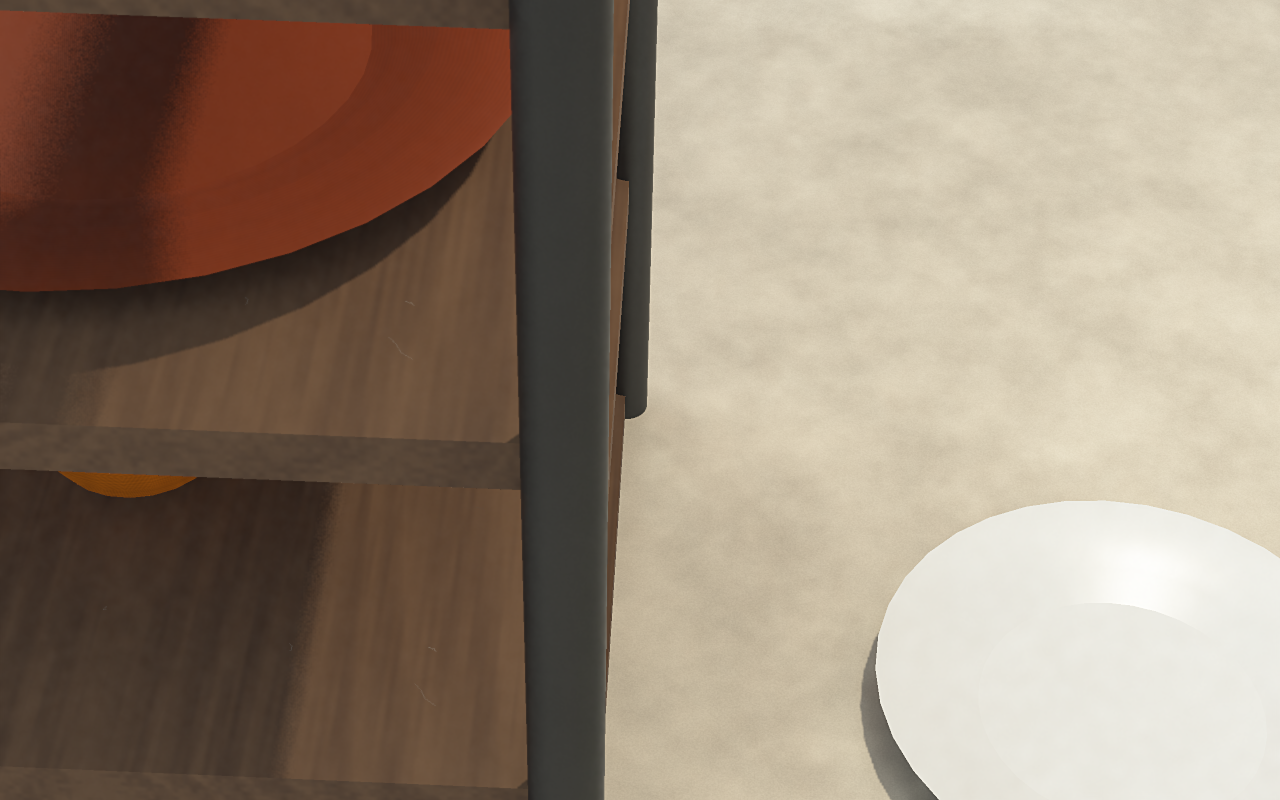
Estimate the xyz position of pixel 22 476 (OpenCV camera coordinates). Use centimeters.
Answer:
(-19.7, 2.4, 74.9)

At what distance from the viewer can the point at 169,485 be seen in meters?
0.72

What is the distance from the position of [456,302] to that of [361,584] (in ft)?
0.47

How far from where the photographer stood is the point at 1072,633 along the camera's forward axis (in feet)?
3.56

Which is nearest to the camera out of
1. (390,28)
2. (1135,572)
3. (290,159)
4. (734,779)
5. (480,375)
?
(480,375)

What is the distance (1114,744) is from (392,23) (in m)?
0.65

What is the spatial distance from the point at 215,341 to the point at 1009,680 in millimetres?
562

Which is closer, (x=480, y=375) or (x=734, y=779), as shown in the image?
(x=480, y=375)

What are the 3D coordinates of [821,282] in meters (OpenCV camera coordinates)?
(0.098, -0.063, 1.271)

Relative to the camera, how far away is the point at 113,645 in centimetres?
69.8

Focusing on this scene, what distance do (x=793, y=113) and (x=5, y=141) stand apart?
78.8 cm

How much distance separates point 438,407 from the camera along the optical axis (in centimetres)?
57.8

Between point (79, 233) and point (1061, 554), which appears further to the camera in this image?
point (1061, 554)

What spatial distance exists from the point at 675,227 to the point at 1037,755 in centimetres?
40.0

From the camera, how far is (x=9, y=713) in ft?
2.23

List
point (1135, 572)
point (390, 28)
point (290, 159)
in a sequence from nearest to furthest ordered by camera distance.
point (290, 159)
point (390, 28)
point (1135, 572)

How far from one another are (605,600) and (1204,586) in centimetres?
56.5

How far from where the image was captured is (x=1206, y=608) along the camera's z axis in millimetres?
1092

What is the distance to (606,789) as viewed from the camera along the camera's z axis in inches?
40.16

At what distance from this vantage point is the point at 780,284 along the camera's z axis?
4.163 feet

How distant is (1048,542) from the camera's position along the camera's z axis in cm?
111.0

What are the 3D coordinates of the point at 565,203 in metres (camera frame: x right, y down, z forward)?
(-0.016, -0.042, 0.505)
